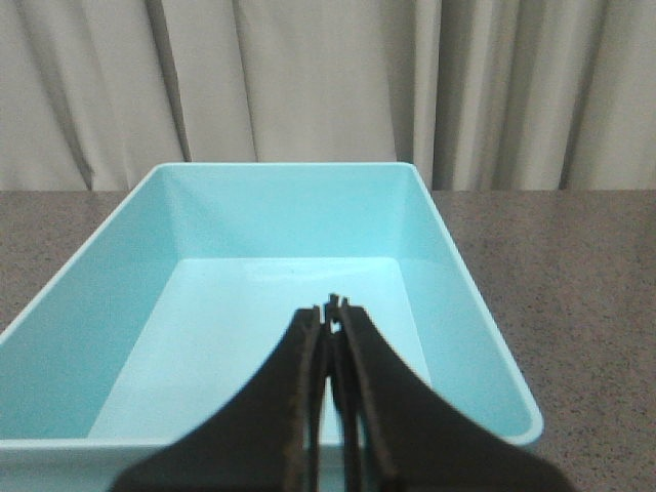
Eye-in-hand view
depth order point [50, 78] vs point [510, 305] - farther ... Point [50, 78]
closer to camera (point [412, 106] vs point [526, 327]) ... Point [526, 327]
range to point [581, 338] ... 15.8 in
